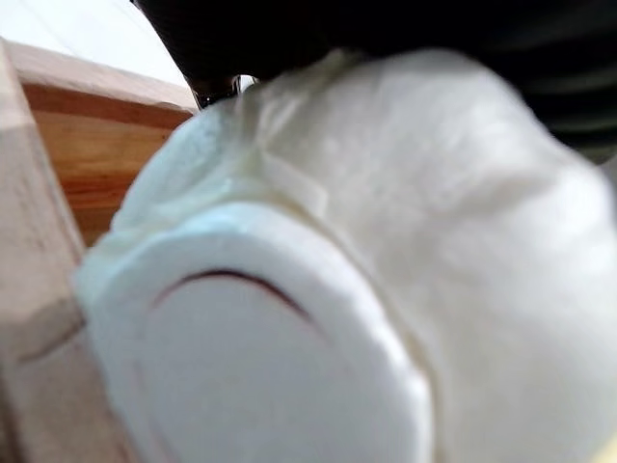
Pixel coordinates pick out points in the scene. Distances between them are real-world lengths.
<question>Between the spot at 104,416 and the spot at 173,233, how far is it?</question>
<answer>Around 0.056 m</answer>
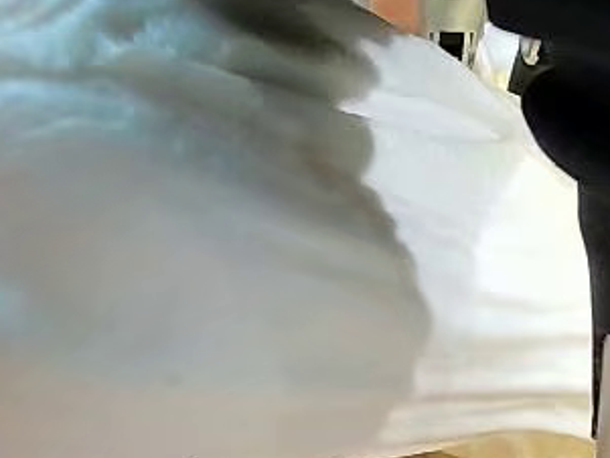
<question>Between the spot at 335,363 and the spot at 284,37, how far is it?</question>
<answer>Around 0.049 m</answer>
